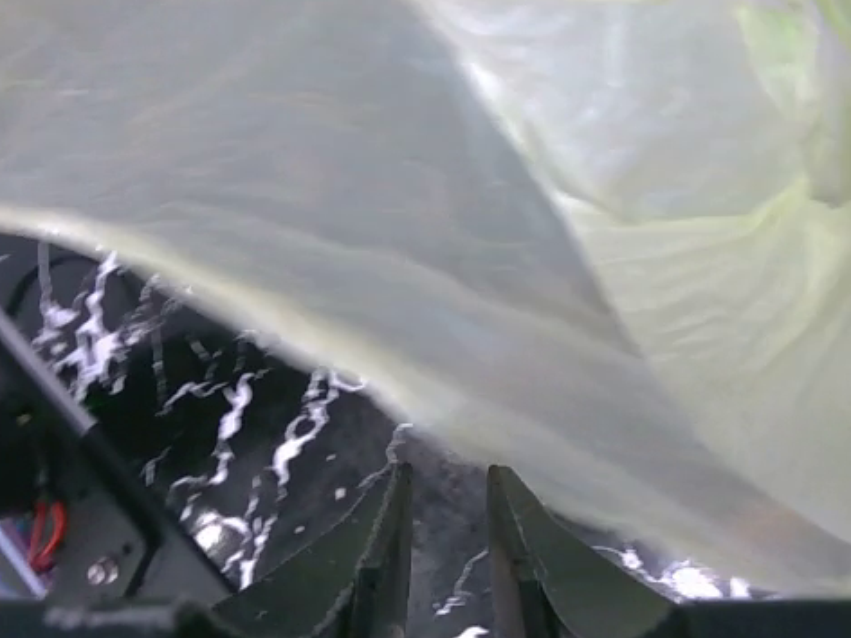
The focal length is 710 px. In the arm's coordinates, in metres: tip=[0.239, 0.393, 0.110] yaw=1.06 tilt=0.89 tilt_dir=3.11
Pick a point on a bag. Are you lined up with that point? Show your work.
Bag: pixel (606, 204)
Going straight down, the gripper lands at: (599, 418)
Gap right in the image ≈ 0.004 m
Gap up in the image ≈ 0.069 m
Image right, in the arm's axes = (cos(yaw), sin(yaw)) = (cos(1.06), sin(1.06)) = (0.489, 0.872)
Image up, in the arm's axes = (-sin(yaw), cos(yaw)) = (-0.872, 0.489)
Move = gap right × image right + gap up × image up = 0.004 × (0.489, 0.872) + 0.069 × (-0.872, 0.489) = (-0.058, 0.037) m
Goal = tip + move = (0.239, 0.393) + (-0.058, 0.037) = (0.181, 0.430) m
Distance to move = √((-0.058)² + 0.037²) = 0.069 m
Lined up (within 0.02 m)? 0.069 ≥ 0.02, so no
